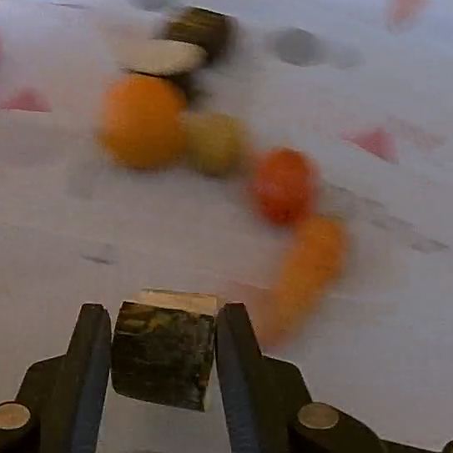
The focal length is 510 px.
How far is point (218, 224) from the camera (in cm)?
20.8
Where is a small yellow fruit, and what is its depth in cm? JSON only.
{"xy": [216, 143], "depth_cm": 21.8}
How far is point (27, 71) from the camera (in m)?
0.292
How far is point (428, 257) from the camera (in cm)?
18.6
